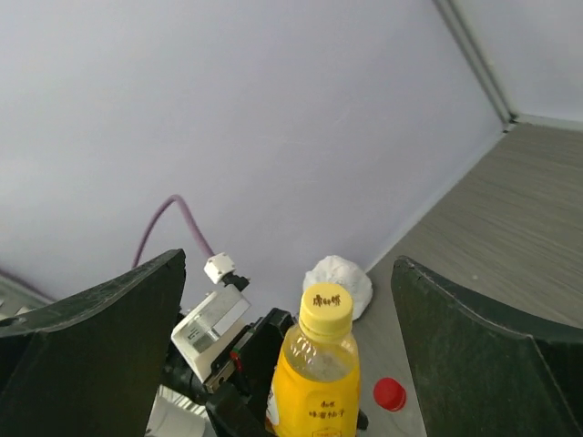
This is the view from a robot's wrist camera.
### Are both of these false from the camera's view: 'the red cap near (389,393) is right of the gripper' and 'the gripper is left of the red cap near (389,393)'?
no

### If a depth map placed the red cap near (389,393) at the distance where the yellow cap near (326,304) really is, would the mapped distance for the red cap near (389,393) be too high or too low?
too low

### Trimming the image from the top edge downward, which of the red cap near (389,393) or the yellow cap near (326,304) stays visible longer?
the red cap

